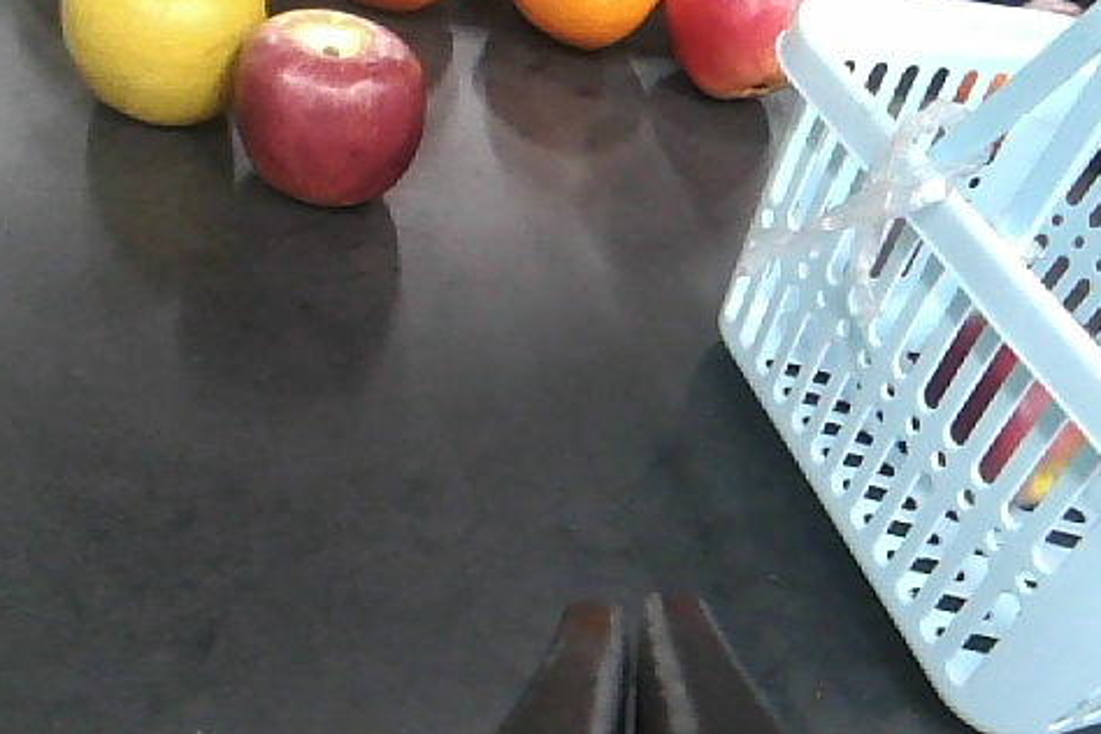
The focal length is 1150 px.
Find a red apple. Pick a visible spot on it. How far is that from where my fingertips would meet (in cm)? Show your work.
Where the fingertips would meet: pixel (639, 673), depth ≈ 12.0 cm
Red apple: pixel (328, 84), depth ≈ 46.5 cm
Ahead = object depth − fingertip depth = 46.5 − 12.0 = 34.5 cm
Right of the fingertips ≈ -12.4 cm
Down from the fingertips ≈ -15.2 cm
Straight-line distance = √(ahead² + right² + down²) = √(34.5² + (-12.4)² + (-15.2)²) = 39.7 cm
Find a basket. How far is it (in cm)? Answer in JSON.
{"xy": [1076, 375], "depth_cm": 30.6}
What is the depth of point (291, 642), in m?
0.349
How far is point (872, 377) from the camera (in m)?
0.407
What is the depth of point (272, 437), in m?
0.406
